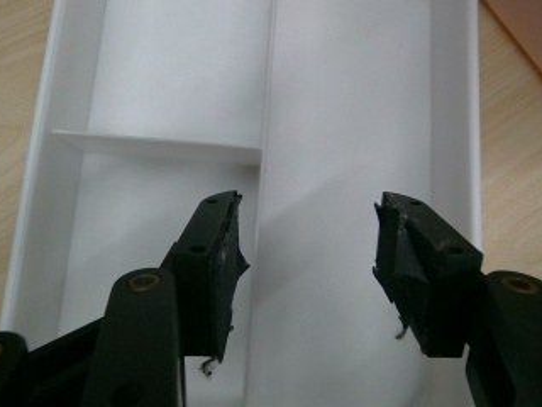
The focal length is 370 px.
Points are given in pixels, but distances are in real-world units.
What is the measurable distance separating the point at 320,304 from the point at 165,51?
0.13m

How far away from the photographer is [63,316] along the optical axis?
0.15 meters

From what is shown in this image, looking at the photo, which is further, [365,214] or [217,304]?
[365,214]

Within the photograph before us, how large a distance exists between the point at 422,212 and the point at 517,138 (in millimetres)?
110

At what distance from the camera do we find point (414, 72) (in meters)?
0.17

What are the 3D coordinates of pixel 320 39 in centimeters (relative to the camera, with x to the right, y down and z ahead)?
(2.3, -7.4, 16.6)

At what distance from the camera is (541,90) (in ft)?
0.55

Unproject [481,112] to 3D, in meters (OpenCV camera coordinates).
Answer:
(0.098, -0.042, 0.167)

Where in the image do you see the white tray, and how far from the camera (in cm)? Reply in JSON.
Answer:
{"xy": [353, 102], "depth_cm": 16.4}

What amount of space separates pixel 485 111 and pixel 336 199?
0.270 feet

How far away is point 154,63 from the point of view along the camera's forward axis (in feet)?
0.54

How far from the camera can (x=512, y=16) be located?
162mm

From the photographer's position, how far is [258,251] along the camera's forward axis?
0.507ft

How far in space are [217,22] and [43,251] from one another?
12.1 centimetres

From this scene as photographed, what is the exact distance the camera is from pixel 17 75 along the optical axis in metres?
0.16

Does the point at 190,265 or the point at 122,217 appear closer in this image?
the point at 190,265

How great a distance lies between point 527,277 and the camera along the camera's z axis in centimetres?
7.1
